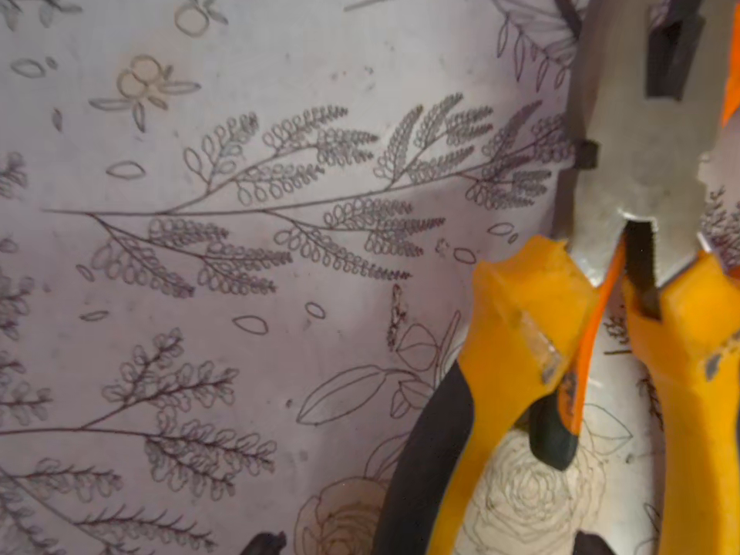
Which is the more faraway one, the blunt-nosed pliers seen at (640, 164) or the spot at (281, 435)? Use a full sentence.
Of the two, the blunt-nosed pliers seen at (640, 164) and the spot at (281, 435), the farther is the spot at (281, 435).
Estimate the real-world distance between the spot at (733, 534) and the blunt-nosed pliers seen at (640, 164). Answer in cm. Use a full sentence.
The segment joining the spot at (733, 534) and the blunt-nosed pliers seen at (640, 164) has a length of 7.6 centimetres.
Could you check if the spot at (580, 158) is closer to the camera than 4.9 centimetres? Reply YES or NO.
NO
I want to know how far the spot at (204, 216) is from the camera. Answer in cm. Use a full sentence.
The distance between the lens and the spot at (204, 216) is 11.0 centimetres.
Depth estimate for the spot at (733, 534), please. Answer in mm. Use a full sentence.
The spot at (733, 534) appears at a camera distance of 101 millimetres.
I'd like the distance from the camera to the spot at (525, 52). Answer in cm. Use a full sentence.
The spot at (525, 52) is at a depth of 11.3 centimetres.
